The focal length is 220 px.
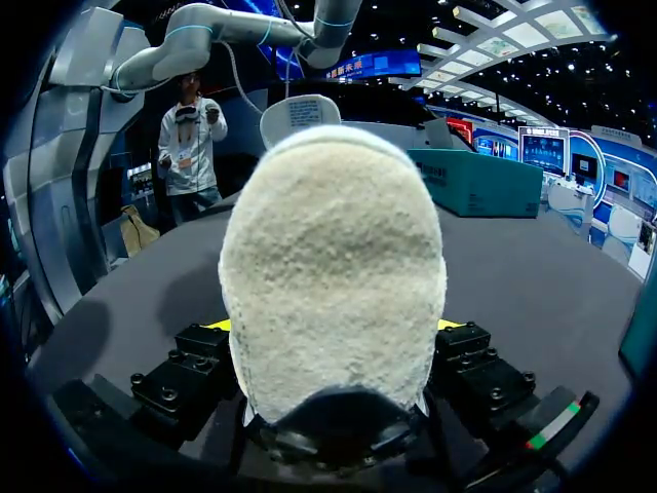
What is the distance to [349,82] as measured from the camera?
7.462 feet

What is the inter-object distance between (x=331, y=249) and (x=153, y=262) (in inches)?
12.80

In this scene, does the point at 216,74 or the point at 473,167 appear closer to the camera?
the point at 473,167

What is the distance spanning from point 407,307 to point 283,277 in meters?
0.036

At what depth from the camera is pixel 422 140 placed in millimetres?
2467

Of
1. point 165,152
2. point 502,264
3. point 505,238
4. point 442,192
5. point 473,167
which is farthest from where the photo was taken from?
point 165,152

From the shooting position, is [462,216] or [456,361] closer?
[456,361]

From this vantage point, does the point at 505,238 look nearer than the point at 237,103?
Yes

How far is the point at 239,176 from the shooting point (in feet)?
7.997

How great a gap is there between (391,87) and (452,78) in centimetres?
373.4

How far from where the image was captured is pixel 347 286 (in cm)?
5.6

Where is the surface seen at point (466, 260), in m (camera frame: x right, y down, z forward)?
(0.167, 0.030, 0.236)

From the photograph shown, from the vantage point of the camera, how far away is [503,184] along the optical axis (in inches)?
14.59

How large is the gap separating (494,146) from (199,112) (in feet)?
20.373

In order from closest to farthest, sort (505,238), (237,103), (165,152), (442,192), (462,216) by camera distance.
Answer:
(505,238) < (462,216) < (442,192) < (165,152) < (237,103)

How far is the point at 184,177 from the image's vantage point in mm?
1229

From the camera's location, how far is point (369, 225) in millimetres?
56

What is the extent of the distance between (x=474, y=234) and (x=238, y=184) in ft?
8.670

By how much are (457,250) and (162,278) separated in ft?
1.265

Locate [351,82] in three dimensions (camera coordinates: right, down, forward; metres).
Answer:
(0.235, -1.965, 2.272)

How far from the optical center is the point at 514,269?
0.659 ft

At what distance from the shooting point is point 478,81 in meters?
3.749

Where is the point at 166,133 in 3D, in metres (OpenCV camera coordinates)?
(-1.228, -0.766, 1.121)
